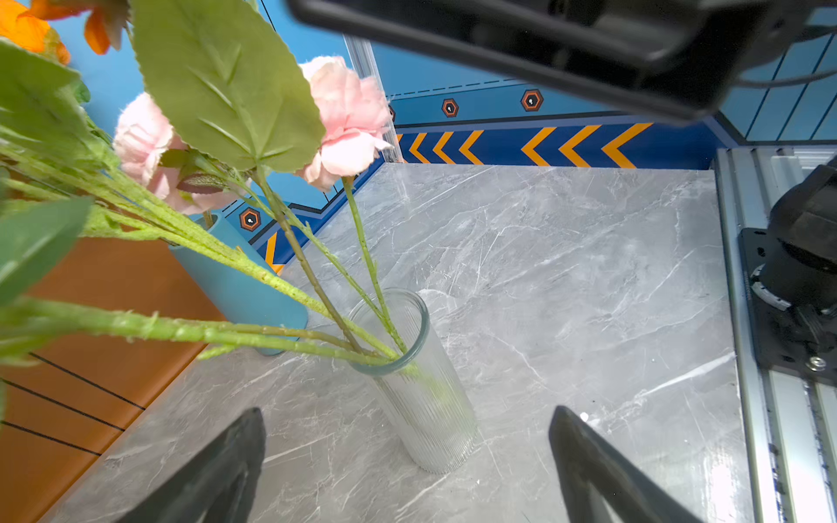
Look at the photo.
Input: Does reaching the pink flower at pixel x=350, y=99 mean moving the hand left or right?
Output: left
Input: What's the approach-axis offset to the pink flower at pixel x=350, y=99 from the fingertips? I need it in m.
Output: 0.114
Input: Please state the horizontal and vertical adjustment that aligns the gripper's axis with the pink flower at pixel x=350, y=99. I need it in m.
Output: left 0.028 / up 0.087
